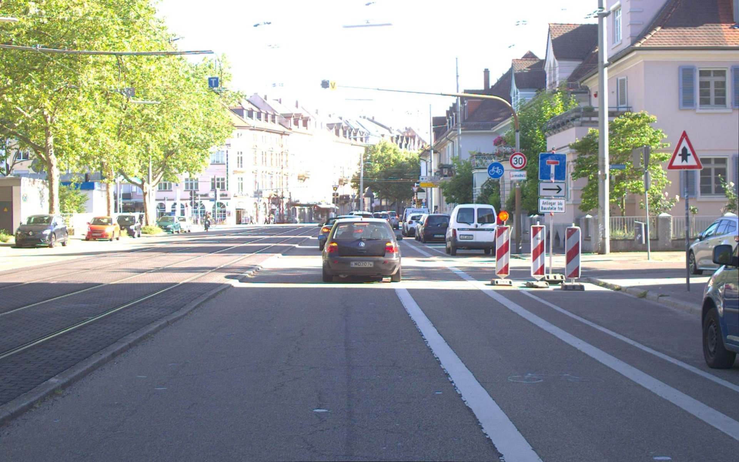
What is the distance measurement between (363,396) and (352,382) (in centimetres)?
90

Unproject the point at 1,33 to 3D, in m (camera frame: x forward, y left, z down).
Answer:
(51.32, 14.24, -7.47)

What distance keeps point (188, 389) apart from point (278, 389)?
2.58 feet

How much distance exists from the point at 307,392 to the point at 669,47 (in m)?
36.9

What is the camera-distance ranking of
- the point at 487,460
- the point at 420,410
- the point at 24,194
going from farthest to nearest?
the point at 24,194, the point at 420,410, the point at 487,460

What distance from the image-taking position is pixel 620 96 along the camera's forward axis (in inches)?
2067

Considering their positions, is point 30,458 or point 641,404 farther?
point 641,404

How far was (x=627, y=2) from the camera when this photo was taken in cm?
5140

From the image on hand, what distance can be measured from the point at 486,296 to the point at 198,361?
451 inches

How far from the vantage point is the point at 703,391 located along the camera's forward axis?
1155cm

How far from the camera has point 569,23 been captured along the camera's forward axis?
70019 mm

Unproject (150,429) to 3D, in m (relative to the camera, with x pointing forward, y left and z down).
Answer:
(9.29, 1.52, 1.42)

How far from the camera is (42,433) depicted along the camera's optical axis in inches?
359

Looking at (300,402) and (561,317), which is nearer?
(300,402)

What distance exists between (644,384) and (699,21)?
36976 millimetres

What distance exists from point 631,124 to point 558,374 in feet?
108

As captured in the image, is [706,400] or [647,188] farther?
[647,188]

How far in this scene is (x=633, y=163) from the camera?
1705 inches

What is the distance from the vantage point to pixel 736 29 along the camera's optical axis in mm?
46287

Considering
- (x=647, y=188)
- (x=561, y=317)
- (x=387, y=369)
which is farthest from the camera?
(x=647, y=188)

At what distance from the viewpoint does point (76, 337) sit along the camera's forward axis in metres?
14.9

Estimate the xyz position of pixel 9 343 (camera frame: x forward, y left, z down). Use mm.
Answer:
(14238, 3862, 1256)

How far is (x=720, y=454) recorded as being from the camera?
27.7 feet
